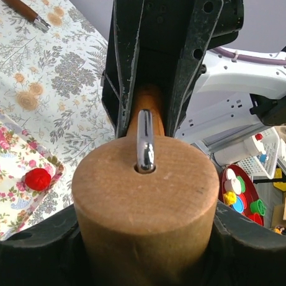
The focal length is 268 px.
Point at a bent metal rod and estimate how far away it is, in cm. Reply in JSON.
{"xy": [144, 139], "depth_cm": 7.7}
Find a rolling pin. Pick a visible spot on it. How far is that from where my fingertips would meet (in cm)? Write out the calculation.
Where the fingertips would meet: at (151, 185), depth ~ 14.9 cm
Rolling pin: at (143, 205), depth ~ 6.1 cm
Ahead = object depth - fingertip depth = 6.1 - 14.9 = -8.8 cm
Right of the fingertips ~ -0.1 cm
Down from the fingertips ~ -0.6 cm
Total distance = sqrt(ahead**2 + right**2 + down**2) = sqrt((-8.8)**2 + (-0.1)**2 + (-0.6)**2) = 8.8 cm
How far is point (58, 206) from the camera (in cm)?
52.8
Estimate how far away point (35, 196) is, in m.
0.50
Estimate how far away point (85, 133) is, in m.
0.64
